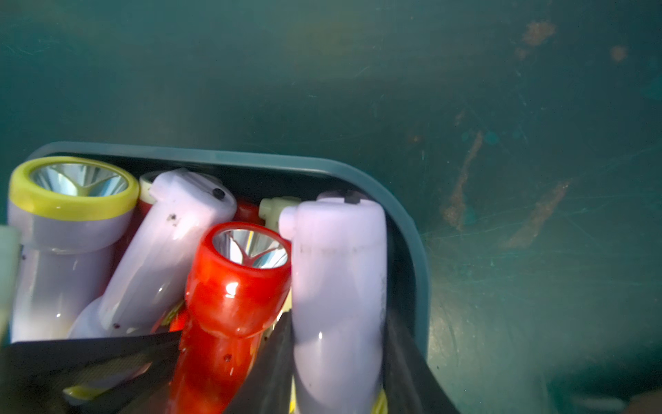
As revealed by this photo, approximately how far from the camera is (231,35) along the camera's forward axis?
6.80 inches

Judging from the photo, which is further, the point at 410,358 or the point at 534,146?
the point at 534,146

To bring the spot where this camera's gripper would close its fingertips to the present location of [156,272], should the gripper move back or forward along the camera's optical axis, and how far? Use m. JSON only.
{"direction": "forward", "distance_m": 0.021}

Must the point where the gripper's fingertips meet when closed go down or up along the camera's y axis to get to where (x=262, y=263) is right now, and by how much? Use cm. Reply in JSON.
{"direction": "up", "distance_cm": 2.2}

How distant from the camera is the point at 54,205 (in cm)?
10.9

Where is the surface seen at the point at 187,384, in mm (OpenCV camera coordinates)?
(-67, 82, 110)

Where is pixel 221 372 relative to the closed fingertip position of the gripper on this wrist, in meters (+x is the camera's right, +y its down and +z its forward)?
(-0.056, 0.025, 0.015)

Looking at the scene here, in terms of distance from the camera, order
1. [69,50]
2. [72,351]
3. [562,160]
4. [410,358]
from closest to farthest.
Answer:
[410,358], [72,351], [562,160], [69,50]

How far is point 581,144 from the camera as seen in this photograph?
0.438ft

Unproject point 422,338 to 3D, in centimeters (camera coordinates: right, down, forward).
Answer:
(3.8, 5.3, 9.5)

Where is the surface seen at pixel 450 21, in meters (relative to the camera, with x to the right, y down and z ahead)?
(0.075, -0.103, 0.143)

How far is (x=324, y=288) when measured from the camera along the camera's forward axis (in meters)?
0.083

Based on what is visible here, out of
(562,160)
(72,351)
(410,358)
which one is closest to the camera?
(410,358)

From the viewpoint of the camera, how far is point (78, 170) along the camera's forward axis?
11.8 cm

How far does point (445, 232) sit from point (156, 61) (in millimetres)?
252

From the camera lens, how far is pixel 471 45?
0.464 feet

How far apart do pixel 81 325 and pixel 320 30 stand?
21.1cm

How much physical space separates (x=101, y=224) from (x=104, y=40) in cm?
17.1

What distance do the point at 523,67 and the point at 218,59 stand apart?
205 mm

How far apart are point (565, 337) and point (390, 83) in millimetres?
182

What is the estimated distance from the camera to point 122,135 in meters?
0.199

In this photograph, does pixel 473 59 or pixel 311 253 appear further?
pixel 473 59

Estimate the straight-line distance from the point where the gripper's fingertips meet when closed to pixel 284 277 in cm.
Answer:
3.4

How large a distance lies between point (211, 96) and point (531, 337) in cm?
26.9

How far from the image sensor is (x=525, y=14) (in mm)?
135

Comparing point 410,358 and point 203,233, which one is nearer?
point 410,358

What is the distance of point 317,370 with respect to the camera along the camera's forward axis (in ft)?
0.274
